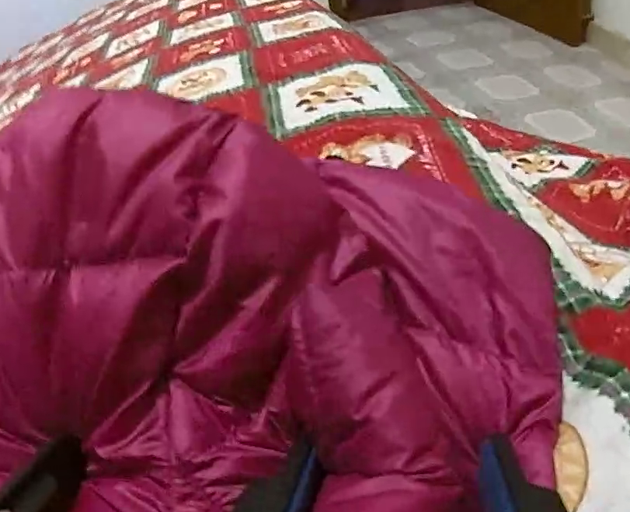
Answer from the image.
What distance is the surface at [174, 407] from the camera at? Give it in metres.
0.121 m
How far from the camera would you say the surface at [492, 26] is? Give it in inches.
73.1 in
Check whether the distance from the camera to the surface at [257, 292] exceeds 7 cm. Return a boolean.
True
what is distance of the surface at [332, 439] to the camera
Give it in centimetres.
10.0 cm
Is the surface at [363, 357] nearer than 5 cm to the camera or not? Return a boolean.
False
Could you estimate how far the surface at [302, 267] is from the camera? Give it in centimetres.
12.1 cm
